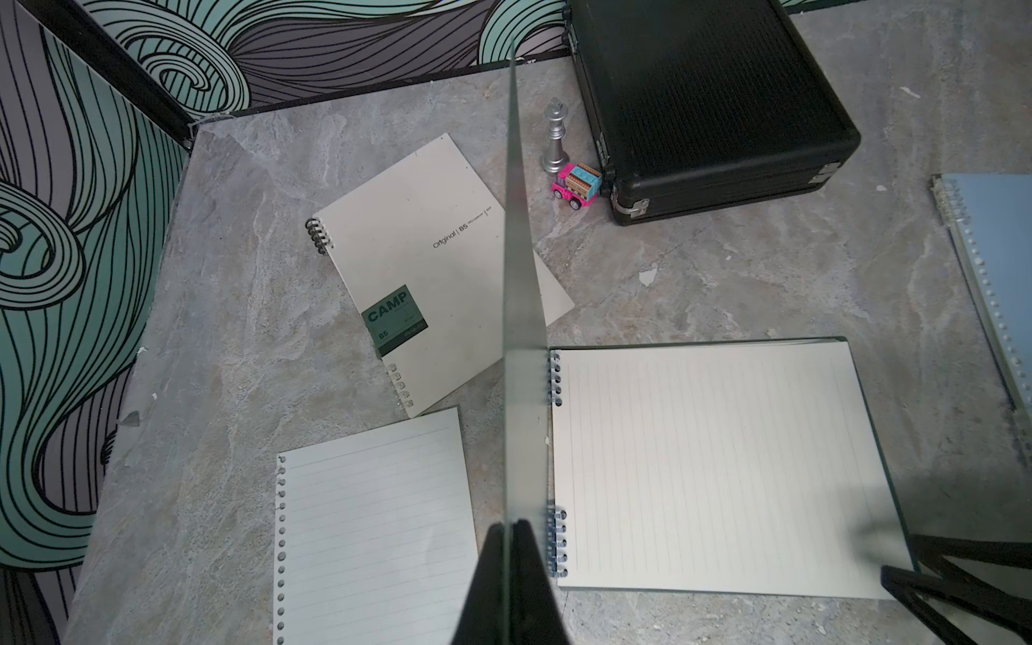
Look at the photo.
**From the camera's view, the space between the beige notebook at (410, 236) and the pink toy car lies on which side of the beige notebook, right or left?**
right

**Facing the camera, which way do I nudge the pink toy car so it gets nearer the lined page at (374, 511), my left or right?**
right

